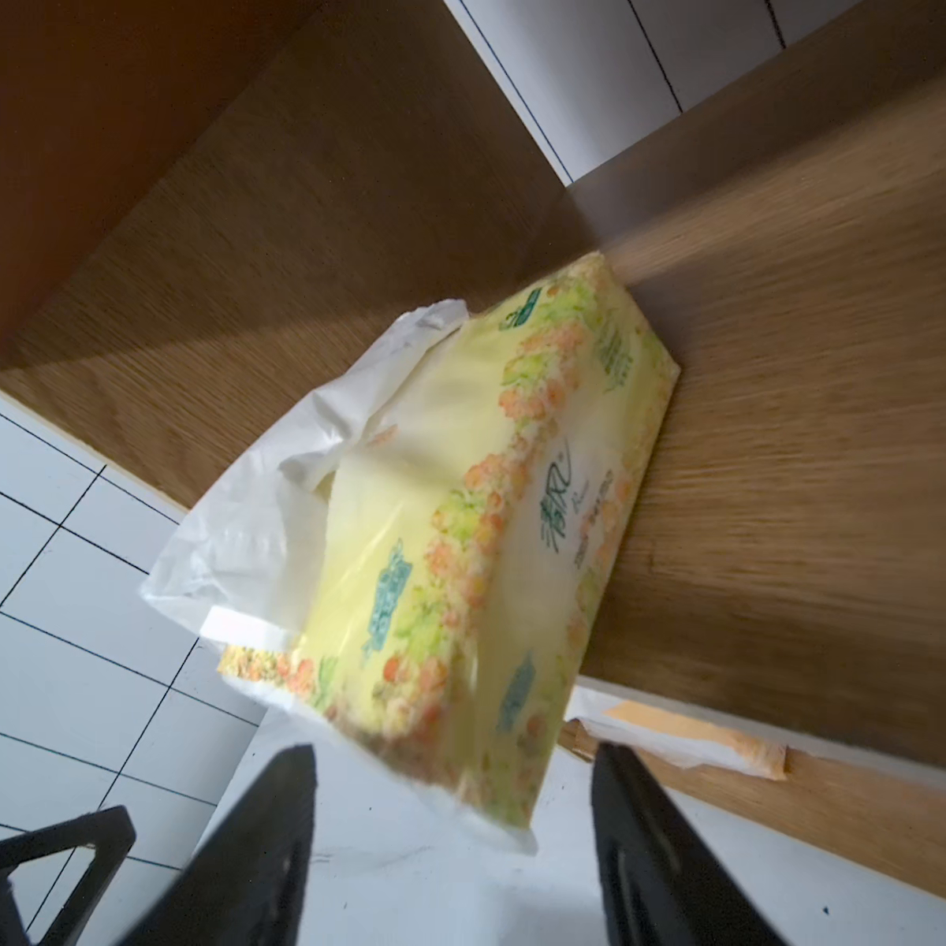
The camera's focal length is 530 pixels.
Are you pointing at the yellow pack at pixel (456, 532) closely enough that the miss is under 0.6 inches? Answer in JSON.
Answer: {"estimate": false}
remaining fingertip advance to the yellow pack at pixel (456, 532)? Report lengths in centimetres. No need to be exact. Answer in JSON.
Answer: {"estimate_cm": 3}
